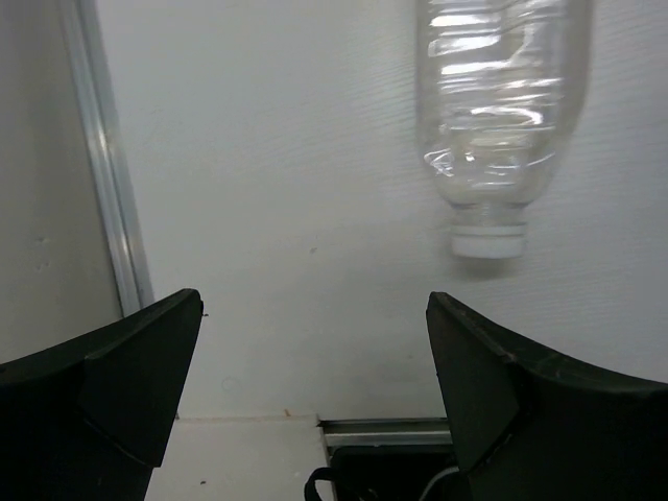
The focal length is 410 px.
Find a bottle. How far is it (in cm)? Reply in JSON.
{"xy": [504, 63], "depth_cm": 22.2}
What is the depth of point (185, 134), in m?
0.330
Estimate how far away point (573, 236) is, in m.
0.254
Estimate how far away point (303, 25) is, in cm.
29.0
